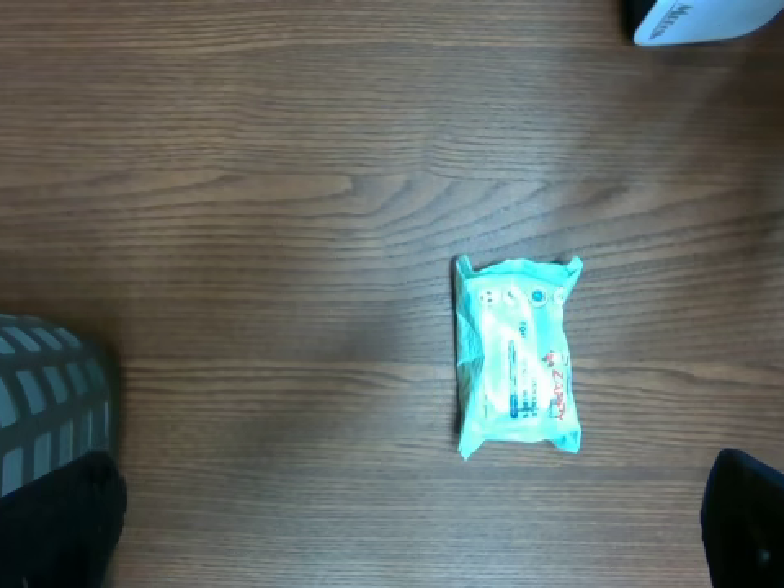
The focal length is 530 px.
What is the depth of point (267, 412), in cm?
35.3
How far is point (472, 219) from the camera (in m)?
0.354
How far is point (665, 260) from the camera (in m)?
0.358
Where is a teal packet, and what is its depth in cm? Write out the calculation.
Location: (513, 348)
Opposite edges: (517, 440), (518, 261)
Size in the image = sqrt((518 - 517)^2 + (440 - 261)^2) = 179 px
Physical size ≈ 11.4 cm
Distance from the camera = focal length * physical size / size in the image = 530 * 11.4 / 179 = 33.8 cm
